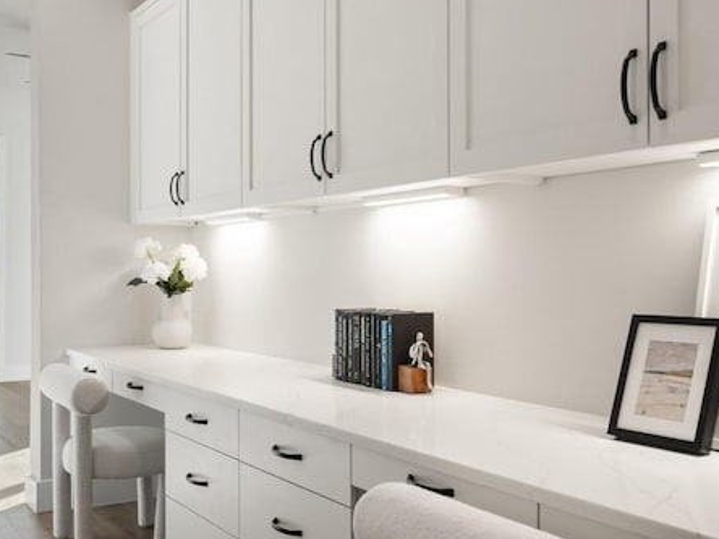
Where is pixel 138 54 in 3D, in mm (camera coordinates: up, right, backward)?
(1037, -1065, -3753)

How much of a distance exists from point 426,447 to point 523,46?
2.94ft

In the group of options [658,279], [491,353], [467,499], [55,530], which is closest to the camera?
[467,499]

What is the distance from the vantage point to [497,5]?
181cm

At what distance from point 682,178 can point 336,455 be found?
38.6 inches

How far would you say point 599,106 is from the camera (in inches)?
62.5

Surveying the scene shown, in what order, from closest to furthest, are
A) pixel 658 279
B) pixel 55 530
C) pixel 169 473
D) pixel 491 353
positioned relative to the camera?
pixel 658 279 < pixel 491 353 < pixel 169 473 < pixel 55 530

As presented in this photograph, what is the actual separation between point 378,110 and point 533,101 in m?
0.55

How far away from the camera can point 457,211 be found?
7.66 ft

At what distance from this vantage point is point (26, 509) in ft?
12.0

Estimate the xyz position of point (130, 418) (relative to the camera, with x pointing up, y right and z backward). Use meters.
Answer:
(-0.73, -1.13, -3.82)

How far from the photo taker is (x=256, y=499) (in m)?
2.11

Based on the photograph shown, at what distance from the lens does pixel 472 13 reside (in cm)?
187

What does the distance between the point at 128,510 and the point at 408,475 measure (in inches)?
100

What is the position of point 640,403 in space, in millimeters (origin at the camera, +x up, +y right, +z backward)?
(-279, 583, -1652)

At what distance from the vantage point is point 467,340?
230 centimetres

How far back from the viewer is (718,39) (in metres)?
1.39

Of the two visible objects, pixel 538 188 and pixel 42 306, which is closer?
pixel 538 188

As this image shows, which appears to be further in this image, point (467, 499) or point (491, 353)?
point (491, 353)

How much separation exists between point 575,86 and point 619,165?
0.91ft

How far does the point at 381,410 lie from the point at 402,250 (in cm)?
71

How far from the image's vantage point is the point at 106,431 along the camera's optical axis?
3.20 meters

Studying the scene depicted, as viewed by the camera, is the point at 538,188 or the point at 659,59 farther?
the point at 538,188
